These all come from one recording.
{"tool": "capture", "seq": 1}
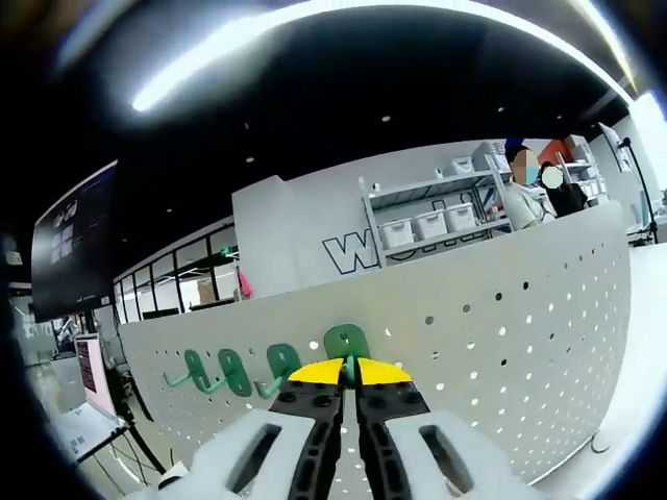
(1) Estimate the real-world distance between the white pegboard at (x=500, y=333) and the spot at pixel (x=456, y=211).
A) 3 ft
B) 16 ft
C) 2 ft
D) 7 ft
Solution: D
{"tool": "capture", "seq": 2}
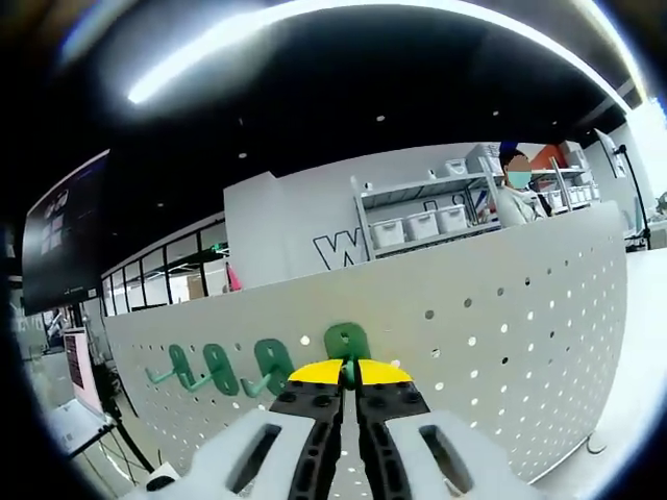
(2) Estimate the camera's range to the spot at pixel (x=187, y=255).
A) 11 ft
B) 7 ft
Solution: A
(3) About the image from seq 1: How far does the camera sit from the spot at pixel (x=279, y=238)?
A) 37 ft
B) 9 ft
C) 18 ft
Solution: B
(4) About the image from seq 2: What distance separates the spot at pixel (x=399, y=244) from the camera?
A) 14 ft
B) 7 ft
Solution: B
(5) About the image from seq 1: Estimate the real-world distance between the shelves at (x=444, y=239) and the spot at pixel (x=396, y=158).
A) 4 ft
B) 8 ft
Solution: A
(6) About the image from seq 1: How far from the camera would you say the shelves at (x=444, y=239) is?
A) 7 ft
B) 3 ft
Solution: A
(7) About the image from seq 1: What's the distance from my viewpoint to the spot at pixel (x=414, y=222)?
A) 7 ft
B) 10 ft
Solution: A
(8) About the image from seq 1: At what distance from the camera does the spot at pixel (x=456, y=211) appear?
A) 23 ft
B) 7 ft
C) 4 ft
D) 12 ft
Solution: B
